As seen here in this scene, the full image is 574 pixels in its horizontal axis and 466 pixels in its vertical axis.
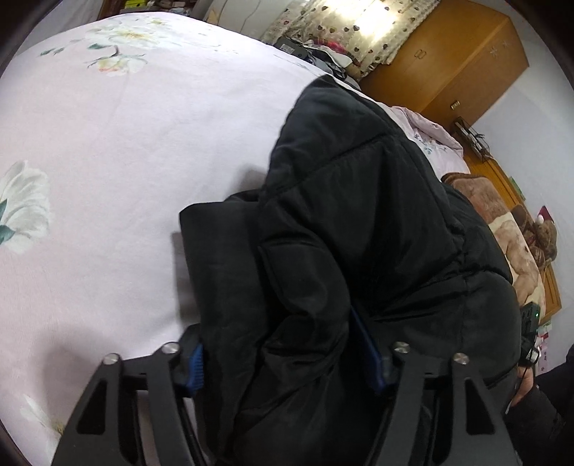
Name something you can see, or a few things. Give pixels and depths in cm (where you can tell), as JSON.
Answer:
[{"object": "lit curtain", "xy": [358, 32]}, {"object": "wooden wardrobe", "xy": [448, 60]}, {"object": "bed", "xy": [125, 143], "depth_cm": 10.5}, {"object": "padded jacket", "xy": [377, 229], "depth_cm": 10.2}]

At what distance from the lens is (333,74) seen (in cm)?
109.7

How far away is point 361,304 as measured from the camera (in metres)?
0.108

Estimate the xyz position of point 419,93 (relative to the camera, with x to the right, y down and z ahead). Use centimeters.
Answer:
(84.9, -95.2, 93.8)

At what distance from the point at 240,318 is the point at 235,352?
15mm

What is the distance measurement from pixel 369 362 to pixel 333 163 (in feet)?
0.286

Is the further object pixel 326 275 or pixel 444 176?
pixel 444 176

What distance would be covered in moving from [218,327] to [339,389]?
0.062m

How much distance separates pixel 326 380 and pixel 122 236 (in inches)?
4.53

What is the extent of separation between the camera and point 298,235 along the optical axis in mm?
93

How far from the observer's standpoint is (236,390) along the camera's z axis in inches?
3.04

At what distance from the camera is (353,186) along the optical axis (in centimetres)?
9.6

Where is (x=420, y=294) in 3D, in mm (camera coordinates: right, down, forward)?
(82, 29, 112)

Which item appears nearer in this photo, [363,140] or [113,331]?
[113,331]

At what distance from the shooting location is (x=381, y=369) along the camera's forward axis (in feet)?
0.212

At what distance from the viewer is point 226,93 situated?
201 mm

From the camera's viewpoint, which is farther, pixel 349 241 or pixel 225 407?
pixel 349 241

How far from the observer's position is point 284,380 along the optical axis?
2.97 inches
